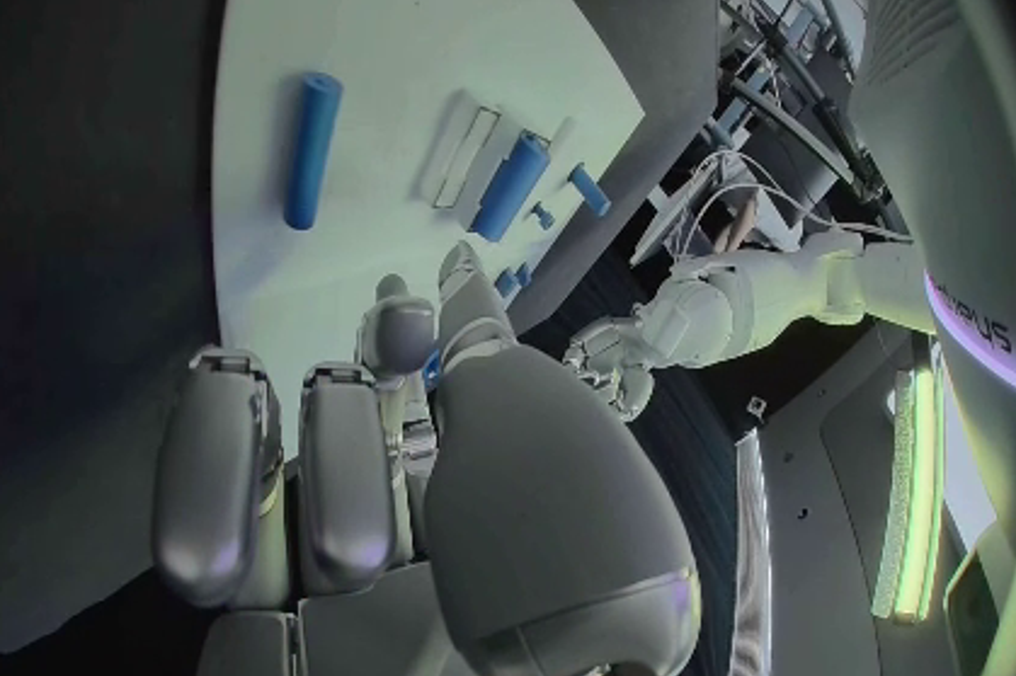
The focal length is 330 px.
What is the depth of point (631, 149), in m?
0.362
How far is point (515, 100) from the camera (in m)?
0.169
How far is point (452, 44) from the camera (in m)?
0.117
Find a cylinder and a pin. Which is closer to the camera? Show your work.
Cylinder: at (512, 182), depth ≈ 18.2 cm
Pin: at (311, 151), depth ≈ 9.8 cm
Compare the depths: 9.8 < 18.2
Closer to the camera: pin
